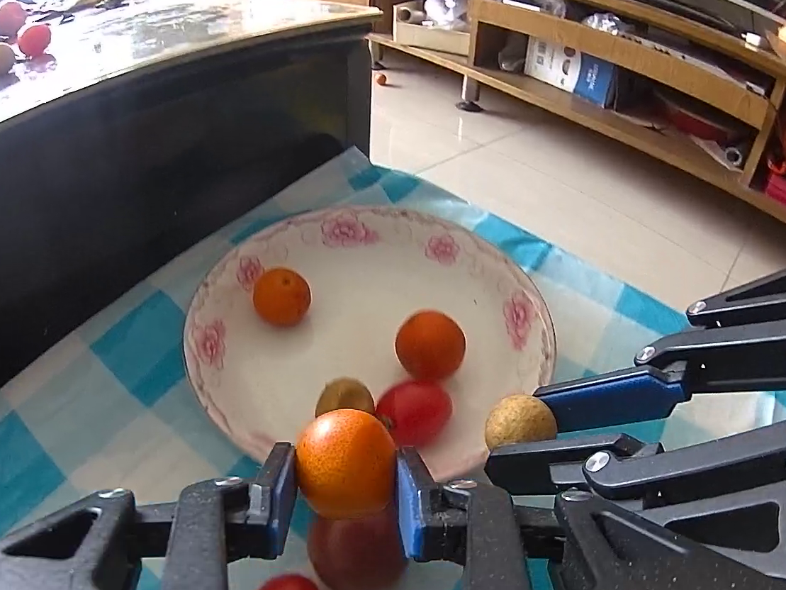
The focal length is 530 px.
**Question:** Slicing the image top to bottom at a point between the small orange at column 279, row 291 and the tan fruit at column 519, row 419, would the small orange at column 279, row 291 be in the right or left half?
**Answer:** left

**Question:** If you tore the picture into two strips with a vertical tear separating the tan fruit at column 519, row 419 from the small orange at column 279, row 291, which strip would the small orange at column 279, row 291 be on, the left or right strip?
**Answer:** left

**Question:** To stretch a string straight from the camera to one object, which needs the longer string, the small orange at column 279, row 291 or the tan fruit at column 519, row 419?
**Answer:** the small orange

